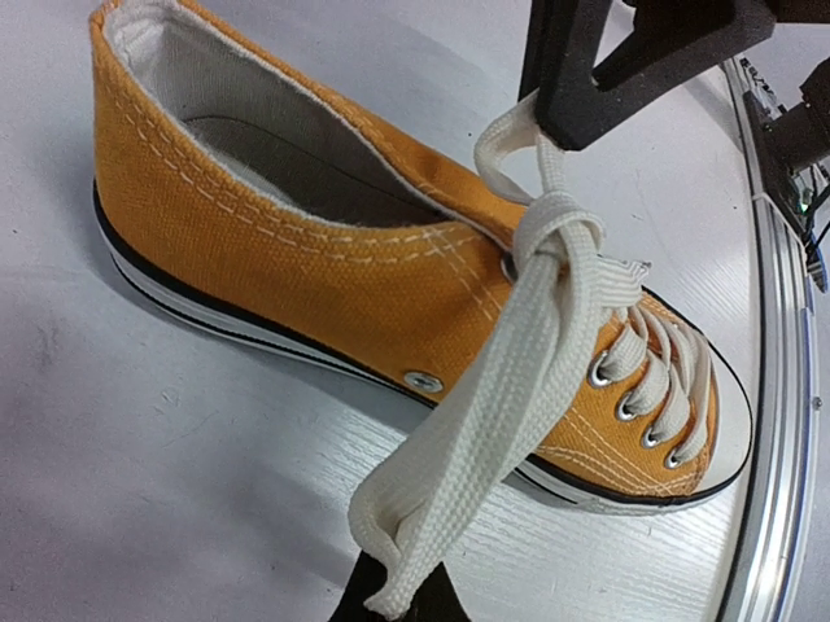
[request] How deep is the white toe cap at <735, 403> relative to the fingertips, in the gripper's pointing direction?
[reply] Moving straight along its axis, the tool tip reaches the level of the white toe cap at <735, 403> after 4.2 cm.
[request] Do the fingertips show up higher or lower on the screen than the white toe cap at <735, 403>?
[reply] The fingertips are lower in the image.
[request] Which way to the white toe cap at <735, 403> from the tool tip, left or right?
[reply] With respect to the fingers, the white toe cap at <735, 403> is located on the right.
